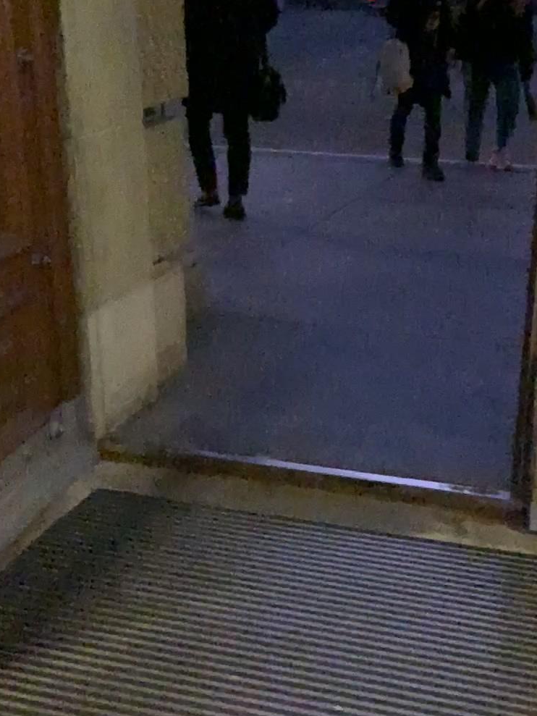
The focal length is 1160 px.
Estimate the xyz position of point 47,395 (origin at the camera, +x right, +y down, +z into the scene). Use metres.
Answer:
(-0.64, 0.11, 3.39)

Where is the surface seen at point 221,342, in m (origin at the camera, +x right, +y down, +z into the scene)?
(-0.19, -0.06, 4.62)

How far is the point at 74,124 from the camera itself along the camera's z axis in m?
3.38

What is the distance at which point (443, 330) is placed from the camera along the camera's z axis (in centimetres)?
474

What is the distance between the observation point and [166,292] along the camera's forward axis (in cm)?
413

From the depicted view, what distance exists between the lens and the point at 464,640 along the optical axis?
266cm

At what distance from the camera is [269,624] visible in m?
2.74

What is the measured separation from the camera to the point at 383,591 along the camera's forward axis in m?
2.87

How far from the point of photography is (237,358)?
445 cm

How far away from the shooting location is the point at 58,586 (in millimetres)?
2910

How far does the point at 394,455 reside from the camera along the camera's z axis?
3555 millimetres
